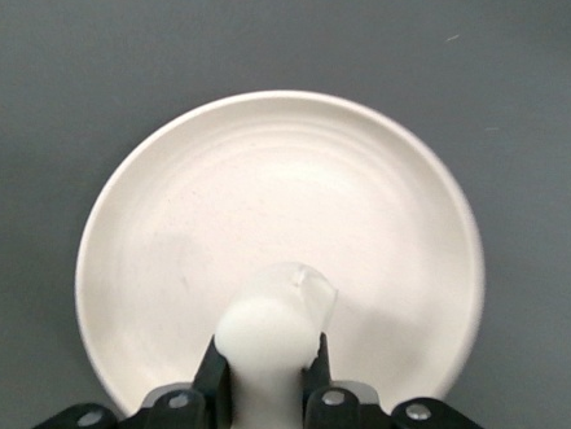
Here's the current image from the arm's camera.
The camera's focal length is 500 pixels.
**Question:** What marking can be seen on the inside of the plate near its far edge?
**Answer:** Faint curved ridges

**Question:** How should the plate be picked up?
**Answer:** Grip it by the rim and keep it level as you lift it.

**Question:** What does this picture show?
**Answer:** A black gripper holds a smooth white object over a round off-white plate on a grey surface.

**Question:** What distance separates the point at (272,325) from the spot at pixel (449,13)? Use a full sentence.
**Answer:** The distance separating the point at (272,325) and the spot at pixel (449,13) is roughly 18.5 centimetres.

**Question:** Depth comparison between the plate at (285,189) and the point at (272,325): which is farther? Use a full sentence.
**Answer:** As for the plate at (285,189) and the point at (272,325), the farther away is the plate.

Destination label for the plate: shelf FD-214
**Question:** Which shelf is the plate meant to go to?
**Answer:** The plate should go to shelf FD-214.

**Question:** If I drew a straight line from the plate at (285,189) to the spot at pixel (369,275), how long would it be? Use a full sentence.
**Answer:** The 3D distance between the plate at (285,189) and the spot at pixel (369,275) comes to 6.2 centimetres.

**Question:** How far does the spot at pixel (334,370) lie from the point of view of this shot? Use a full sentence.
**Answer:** The range from the camera to the spot at pixel (334,370) is 26.7 centimetres.

